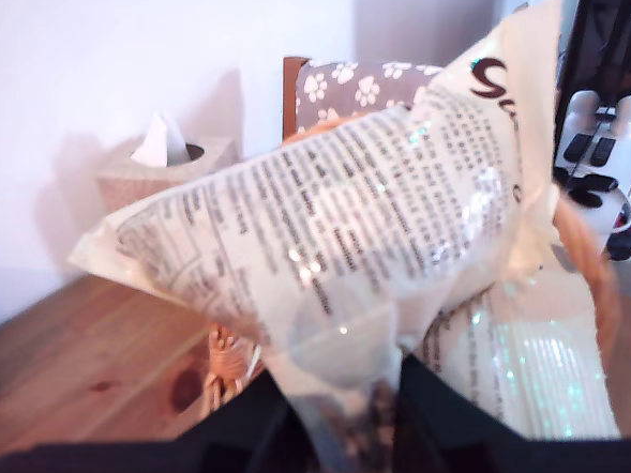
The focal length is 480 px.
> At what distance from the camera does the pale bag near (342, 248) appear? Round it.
4 inches
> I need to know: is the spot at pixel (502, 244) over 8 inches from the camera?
no
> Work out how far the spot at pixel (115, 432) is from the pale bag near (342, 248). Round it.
14 inches
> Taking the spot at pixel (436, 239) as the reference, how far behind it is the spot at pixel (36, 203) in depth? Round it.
15 inches
